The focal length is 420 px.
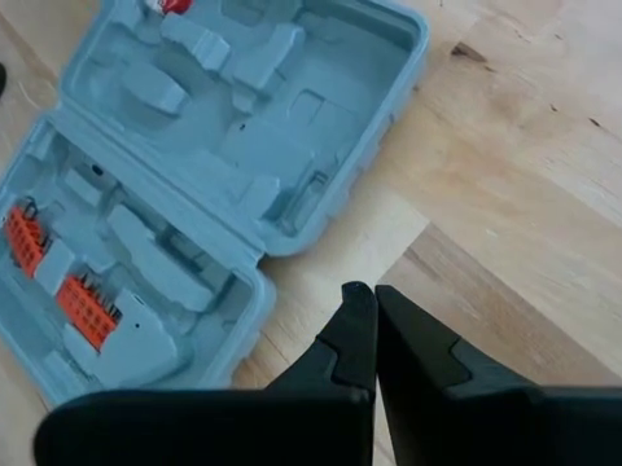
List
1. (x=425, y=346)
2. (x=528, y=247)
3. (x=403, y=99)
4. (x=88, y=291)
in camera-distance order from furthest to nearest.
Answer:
(x=88, y=291), (x=403, y=99), (x=528, y=247), (x=425, y=346)

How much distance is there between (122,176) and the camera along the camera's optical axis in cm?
23.9

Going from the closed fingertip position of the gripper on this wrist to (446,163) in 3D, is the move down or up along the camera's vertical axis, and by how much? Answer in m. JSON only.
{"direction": "up", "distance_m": 0.050}

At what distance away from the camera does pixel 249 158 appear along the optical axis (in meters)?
0.23

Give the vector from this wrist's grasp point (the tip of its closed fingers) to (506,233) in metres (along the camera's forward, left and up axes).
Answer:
(0.061, -0.063, 0.019)

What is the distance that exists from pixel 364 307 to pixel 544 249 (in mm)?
111

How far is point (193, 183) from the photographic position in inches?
9.01

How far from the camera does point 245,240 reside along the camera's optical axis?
0.20 meters

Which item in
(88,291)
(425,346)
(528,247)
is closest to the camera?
(425,346)

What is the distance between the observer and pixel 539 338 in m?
0.16

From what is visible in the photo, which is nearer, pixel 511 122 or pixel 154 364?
pixel 511 122

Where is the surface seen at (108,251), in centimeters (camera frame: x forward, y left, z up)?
(24.7, 11.5, -1.1)

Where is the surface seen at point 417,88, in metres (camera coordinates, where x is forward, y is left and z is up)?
(0.197, -0.051, 0.069)

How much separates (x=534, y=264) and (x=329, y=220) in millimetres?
91

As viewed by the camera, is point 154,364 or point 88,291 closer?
point 154,364

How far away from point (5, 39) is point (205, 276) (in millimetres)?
290

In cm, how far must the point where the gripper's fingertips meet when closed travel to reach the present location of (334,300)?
8.8

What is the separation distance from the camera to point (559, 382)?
0.15 meters

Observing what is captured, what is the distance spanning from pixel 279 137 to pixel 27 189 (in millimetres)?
182

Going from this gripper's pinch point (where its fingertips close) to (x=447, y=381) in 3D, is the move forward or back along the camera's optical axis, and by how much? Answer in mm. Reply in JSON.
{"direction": "back", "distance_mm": 49}

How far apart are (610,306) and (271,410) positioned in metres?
0.16

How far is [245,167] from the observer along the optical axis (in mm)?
227

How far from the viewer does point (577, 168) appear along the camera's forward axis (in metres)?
0.16

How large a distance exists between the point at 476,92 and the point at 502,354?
11.5 cm

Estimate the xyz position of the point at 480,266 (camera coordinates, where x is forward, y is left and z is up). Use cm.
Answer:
(17.1, -7.1, -1.4)

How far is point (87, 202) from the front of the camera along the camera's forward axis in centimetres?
26.2

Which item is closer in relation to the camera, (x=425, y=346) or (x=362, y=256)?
(x=425, y=346)
